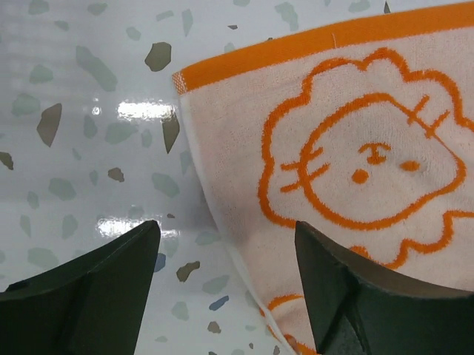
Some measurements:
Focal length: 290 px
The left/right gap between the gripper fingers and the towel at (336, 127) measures 0.07 meters to the right.
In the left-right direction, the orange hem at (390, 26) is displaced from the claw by 0.10 meters to the right.
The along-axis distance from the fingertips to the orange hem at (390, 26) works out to 0.11 meters.
